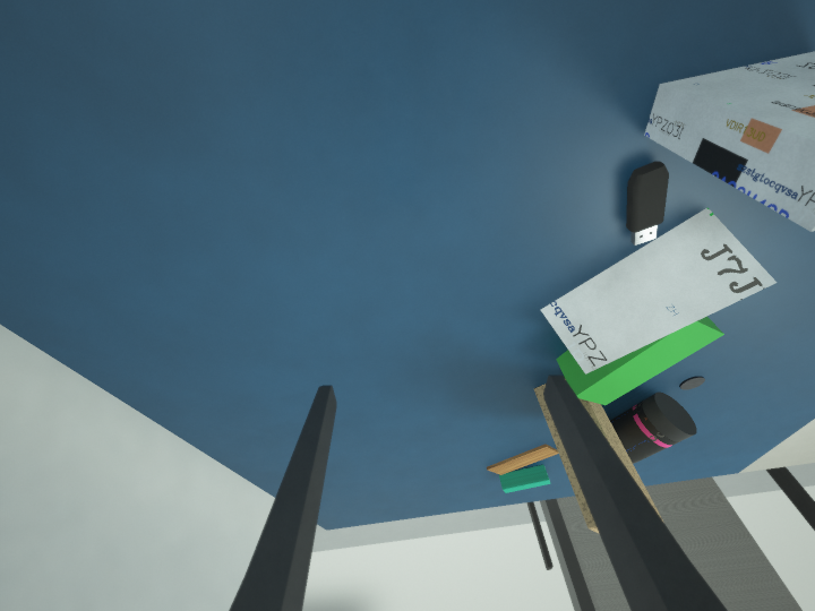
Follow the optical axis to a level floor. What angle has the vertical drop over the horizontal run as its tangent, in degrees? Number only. 46
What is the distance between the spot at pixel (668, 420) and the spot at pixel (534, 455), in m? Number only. 0.165
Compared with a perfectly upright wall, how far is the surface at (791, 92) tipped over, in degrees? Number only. 0
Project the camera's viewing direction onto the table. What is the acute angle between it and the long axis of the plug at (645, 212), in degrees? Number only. 20
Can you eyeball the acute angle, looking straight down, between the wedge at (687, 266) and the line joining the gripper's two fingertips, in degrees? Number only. 43
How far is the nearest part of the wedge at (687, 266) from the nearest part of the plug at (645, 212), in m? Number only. 0.009
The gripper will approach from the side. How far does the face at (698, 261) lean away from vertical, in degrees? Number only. 38
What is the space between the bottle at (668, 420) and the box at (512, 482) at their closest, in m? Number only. 0.078
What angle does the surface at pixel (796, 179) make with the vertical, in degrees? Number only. 0
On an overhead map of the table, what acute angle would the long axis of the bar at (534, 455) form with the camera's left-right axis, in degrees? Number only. 45
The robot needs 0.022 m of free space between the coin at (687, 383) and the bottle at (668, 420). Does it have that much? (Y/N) N
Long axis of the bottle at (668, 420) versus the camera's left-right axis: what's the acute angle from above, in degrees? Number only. 67
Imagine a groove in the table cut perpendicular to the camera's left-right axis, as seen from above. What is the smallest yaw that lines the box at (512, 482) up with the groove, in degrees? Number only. 70
